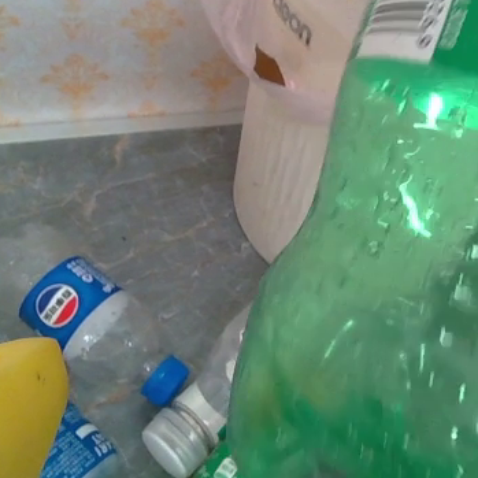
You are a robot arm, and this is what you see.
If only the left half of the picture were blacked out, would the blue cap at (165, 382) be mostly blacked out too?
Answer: yes
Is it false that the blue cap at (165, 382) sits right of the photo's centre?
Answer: yes
